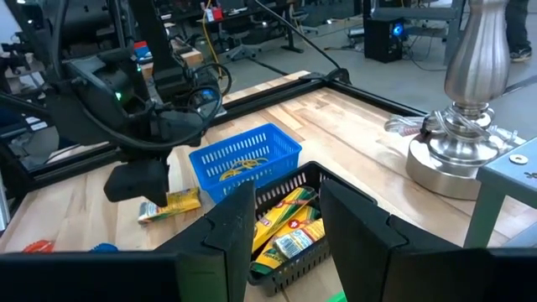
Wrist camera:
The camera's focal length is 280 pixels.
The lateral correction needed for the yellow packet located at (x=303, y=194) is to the right.
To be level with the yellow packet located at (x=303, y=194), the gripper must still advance 0.200 m.
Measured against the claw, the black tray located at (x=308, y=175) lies right.
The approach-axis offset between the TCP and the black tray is 0.235 m.
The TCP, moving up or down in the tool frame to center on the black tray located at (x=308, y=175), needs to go 0.106 m down.
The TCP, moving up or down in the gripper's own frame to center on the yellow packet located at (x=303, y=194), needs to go 0.114 m down.
